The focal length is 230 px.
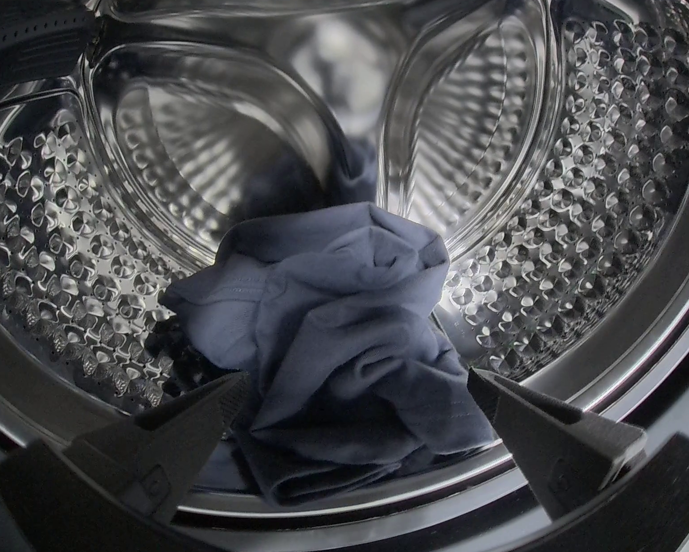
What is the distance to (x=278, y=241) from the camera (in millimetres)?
168

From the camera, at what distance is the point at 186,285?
162 millimetres

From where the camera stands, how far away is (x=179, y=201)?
195 mm

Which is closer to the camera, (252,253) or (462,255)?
(252,253)

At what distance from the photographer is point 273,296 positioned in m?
0.136

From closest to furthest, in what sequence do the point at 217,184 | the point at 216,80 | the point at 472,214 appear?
the point at 216,80, the point at 217,184, the point at 472,214

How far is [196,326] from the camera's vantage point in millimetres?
144

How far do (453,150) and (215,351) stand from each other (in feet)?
0.896

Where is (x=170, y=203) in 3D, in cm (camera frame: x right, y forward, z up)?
(-17.4, 19.1, 6.9)

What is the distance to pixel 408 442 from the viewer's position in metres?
0.091

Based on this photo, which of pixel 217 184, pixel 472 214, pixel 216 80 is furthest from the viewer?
pixel 472 214

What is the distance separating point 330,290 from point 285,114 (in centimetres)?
15.0

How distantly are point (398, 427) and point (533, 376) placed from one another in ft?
0.843

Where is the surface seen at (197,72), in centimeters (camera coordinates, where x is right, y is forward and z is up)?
(-12.6, 13.1, 16.7)

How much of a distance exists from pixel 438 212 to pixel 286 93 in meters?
0.206

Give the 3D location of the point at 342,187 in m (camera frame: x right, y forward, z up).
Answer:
(-0.003, 0.198, 0.079)

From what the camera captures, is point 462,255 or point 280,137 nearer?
point 280,137

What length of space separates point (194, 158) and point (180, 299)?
133mm

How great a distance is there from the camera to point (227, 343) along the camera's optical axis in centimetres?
13.5

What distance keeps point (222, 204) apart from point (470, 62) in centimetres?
27.8

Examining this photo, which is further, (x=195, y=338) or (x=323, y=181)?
(x=323, y=181)

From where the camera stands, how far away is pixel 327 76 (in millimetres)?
145

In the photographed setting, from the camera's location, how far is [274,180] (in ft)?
0.658
